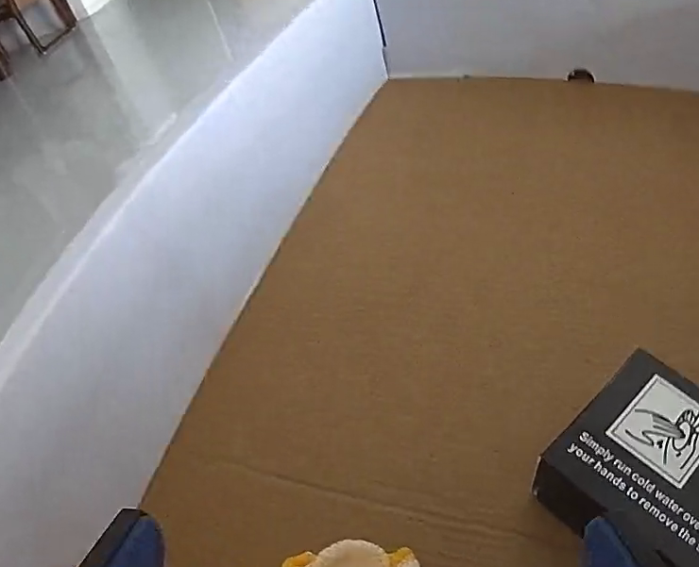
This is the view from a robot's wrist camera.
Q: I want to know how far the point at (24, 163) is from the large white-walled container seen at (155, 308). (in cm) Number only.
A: 211.0
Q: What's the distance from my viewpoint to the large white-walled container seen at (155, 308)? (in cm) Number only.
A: 25.3
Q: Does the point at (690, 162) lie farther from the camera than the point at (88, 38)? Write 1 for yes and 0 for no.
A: 0
